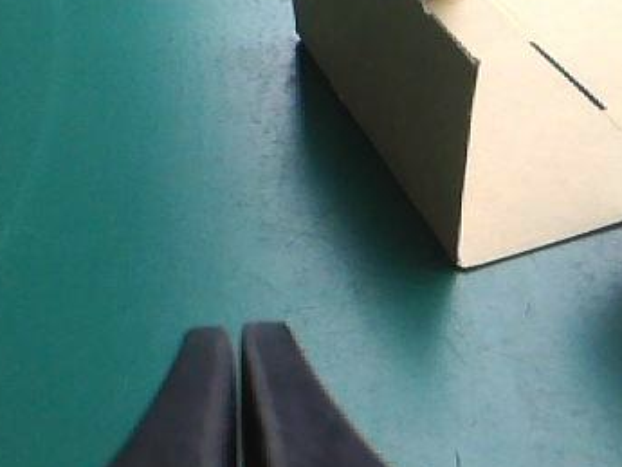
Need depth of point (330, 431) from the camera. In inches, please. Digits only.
3.6
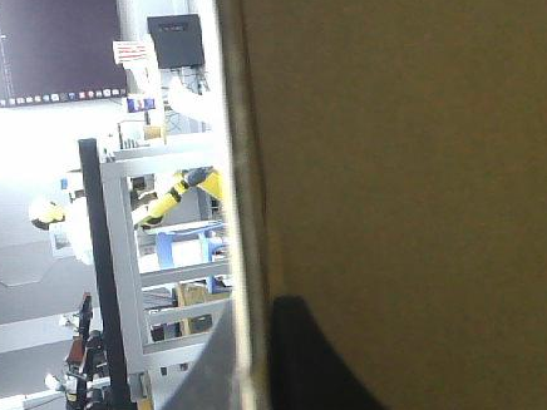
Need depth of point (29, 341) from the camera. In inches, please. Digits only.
198.6
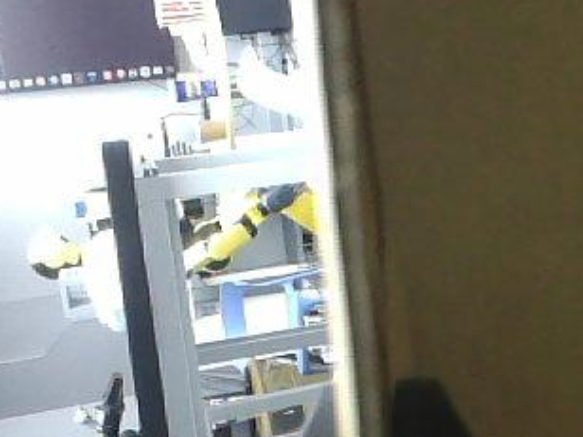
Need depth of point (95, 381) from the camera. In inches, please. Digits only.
207.5
